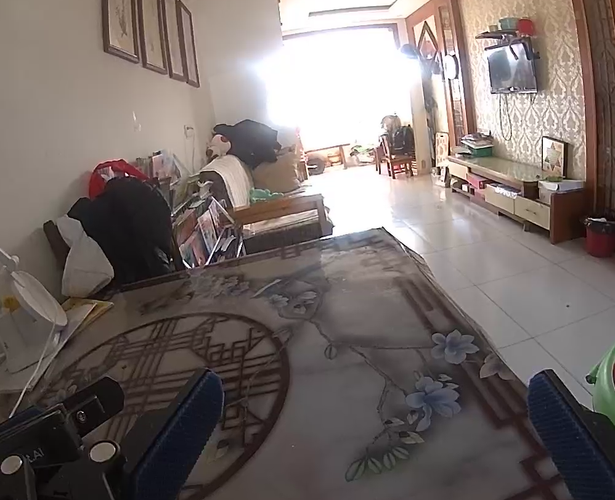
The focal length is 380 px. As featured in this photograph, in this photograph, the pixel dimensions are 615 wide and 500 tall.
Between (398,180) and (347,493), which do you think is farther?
(398,180)

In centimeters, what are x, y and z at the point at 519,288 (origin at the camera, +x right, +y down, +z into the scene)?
(115.7, 20.9, 185.0)

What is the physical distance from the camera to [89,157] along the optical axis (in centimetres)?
118.9

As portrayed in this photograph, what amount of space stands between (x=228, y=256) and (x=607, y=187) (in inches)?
94.31

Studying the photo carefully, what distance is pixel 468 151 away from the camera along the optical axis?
12.035 feet

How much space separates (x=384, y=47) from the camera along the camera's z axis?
491.4 centimetres

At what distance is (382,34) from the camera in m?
4.86

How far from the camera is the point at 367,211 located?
3782 millimetres

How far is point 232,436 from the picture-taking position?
13.97 inches

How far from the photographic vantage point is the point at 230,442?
34.7cm

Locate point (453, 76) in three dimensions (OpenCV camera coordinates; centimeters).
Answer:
(161.1, -205.0, 383.6)

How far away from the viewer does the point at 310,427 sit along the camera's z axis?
34.7 cm

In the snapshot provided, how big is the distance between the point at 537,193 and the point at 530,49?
1256 mm

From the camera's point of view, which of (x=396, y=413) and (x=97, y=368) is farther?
(x=97, y=368)

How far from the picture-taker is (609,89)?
5.479 ft

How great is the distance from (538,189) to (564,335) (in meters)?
1.47

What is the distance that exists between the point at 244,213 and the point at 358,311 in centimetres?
180.1

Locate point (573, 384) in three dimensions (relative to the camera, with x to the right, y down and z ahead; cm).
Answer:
(98.3, 50.8, 110.4)

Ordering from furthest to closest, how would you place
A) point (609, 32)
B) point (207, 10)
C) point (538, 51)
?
1. point (207, 10)
2. point (538, 51)
3. point (609, 32)

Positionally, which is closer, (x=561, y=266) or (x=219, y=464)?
(x=219, y=464)

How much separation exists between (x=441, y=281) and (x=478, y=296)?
11.51 inches

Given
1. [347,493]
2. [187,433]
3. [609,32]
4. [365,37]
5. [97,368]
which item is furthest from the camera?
[365,37]

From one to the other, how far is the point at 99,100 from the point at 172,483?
1.60m
